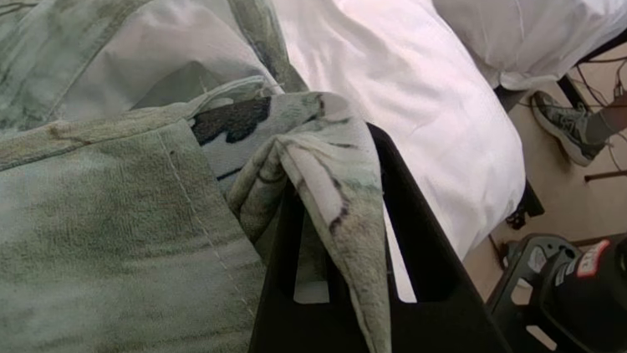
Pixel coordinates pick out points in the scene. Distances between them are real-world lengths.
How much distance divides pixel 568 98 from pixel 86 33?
6.303 feet

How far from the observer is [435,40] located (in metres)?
0.509

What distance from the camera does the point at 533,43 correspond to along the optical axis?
1.030m

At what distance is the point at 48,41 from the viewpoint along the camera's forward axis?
0.154 meters

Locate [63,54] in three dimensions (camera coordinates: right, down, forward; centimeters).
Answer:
(-7.3, -3.5, 15.4)

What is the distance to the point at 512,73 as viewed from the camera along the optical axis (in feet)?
3.629

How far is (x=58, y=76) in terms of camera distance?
0.505ft

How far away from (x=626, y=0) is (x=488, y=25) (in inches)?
9.81

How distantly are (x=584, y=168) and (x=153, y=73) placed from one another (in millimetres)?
1937

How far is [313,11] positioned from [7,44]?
0.942 feet

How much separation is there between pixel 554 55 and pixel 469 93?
617 millimetres

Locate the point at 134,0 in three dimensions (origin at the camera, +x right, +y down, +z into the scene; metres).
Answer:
(-0.054, -0.052, 0.158)

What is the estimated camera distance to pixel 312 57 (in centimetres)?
39.9

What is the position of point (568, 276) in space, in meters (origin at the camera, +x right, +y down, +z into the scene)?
(0.223, 0.087, 0.488)

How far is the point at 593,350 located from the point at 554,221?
128.0 centimetres

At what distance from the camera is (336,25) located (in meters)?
0.422

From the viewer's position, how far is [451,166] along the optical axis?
0.481 m

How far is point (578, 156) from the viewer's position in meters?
1.774
